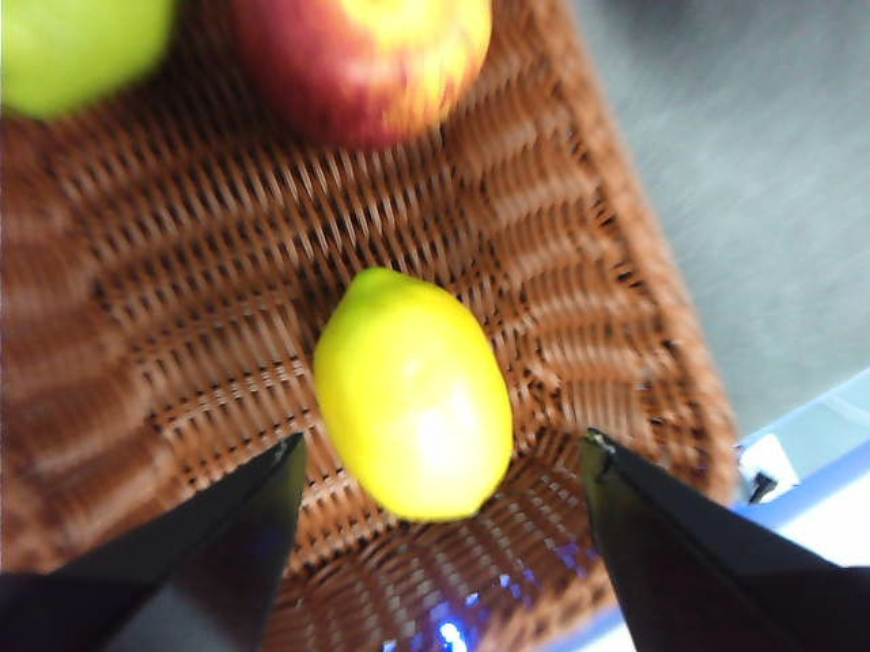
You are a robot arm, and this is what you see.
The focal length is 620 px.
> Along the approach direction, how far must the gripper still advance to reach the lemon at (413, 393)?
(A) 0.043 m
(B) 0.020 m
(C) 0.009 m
A
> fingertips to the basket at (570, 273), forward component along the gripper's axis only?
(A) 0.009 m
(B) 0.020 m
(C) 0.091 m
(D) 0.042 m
C
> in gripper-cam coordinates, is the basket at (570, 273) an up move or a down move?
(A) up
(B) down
A
